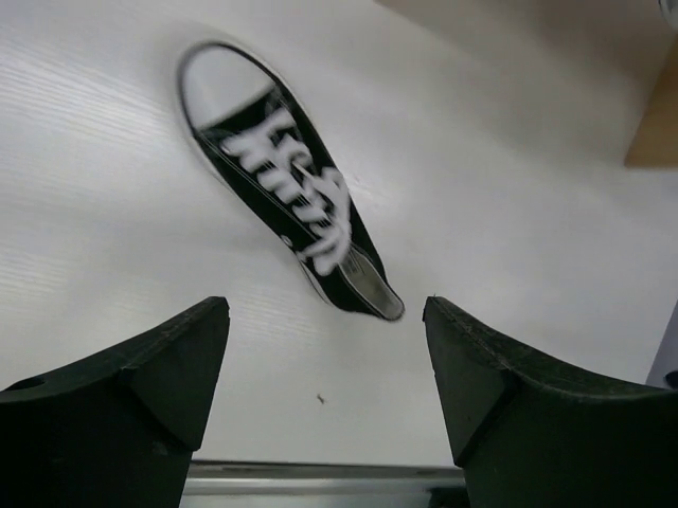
Give me the fingertip distance to the black shoe located at (260,142). Answer in centimeters. Number only. -> 18.4
